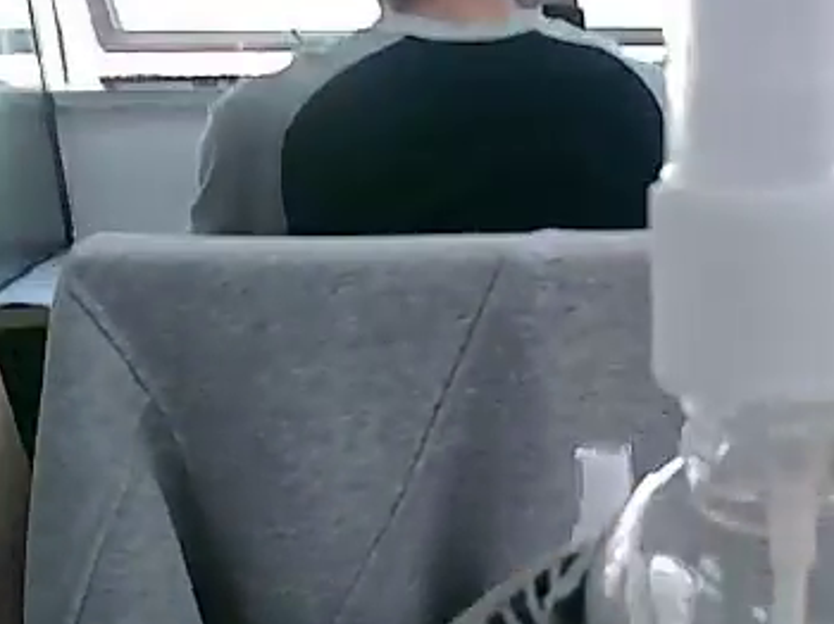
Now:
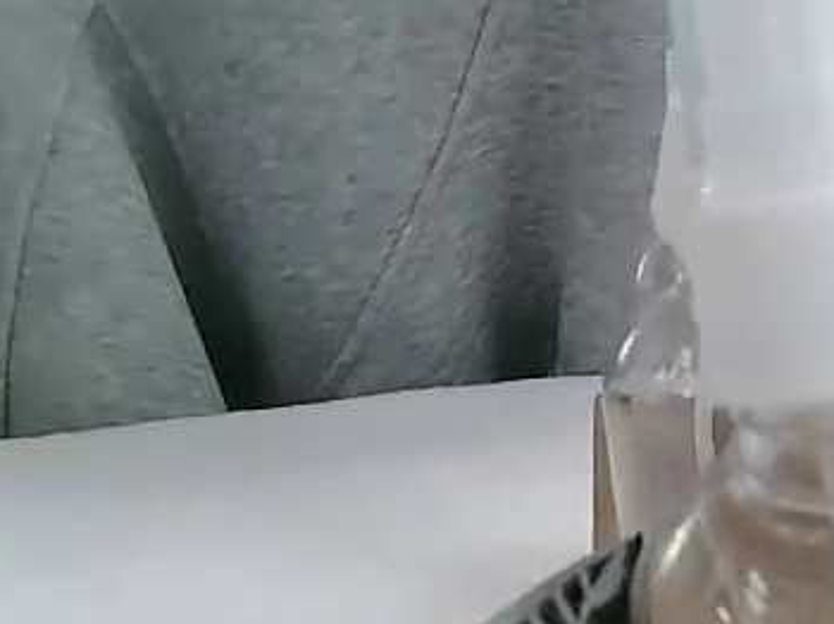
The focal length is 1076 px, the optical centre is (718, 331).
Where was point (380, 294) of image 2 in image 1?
[350, 601]
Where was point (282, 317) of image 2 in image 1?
[275, 623]
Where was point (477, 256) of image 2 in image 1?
[425, 570]
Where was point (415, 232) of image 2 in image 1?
[381, 556]
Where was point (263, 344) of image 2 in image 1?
out of view
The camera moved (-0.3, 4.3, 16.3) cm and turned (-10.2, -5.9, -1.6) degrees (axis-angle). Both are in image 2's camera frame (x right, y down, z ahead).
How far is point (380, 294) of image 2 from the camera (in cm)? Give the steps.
Same point in image 1: (350, 601)
Lens distortion: small
With the camera's turn undone = (350, 601) rotated by (10.2, 5.9, 1.6) degrees = (474, 391)
Shift in y = 391 − 294 = 97 px
Pixels from centre = 391 − 331 = 60 px
Depth = (focal length × move down − pixels from centre × move ahead) / shift = (1076 × 4.3 − 60 × 16.3) / 97 = (4626.8 − 978) / 97 = 3648.8 / 97 = 37.6 cm
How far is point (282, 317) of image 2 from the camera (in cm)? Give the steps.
Same point in image 1: (275, 623)
Lens distortion: small
With the camera's turn undone = (275, 623) rotated by (10.2, 5.9, 1.6) degrees = (406, 408)
Shift in x = 406 − 282 = 124 px
Pixels from centre = 406 − 718 = -312 px
Depth = (focal length × move right − pixels from centre × move ahead) / shift = (1076 × (-0.3) − (-312) × 16.3) / 124 = (-322.8 − (-5085.6)) / 124 = 4762.8 / 124 = 38.4 cm
